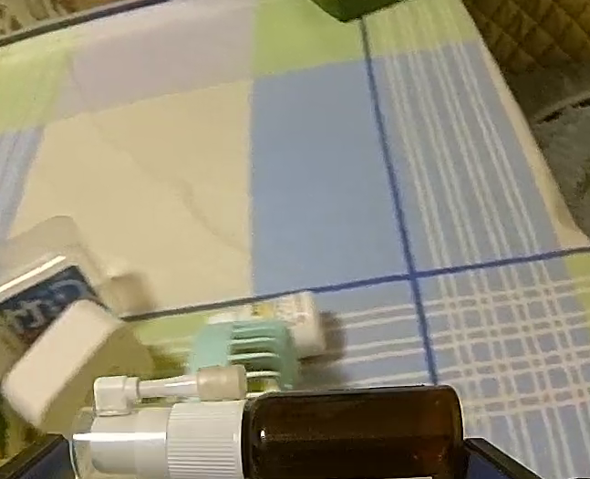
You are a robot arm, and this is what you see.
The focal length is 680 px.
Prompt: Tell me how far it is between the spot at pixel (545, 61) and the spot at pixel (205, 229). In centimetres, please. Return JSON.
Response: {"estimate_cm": 48.2}

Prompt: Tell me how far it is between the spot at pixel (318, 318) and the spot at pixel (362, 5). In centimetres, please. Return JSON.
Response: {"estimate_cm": 26.2}

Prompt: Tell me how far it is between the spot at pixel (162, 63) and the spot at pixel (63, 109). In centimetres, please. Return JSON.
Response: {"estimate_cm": 7.7}

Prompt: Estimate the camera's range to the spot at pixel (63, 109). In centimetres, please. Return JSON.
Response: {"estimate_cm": 45.4}

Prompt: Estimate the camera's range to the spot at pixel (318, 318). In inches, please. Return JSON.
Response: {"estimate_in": 11.2}

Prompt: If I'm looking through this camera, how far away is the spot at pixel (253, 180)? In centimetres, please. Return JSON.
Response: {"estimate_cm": 37.5}

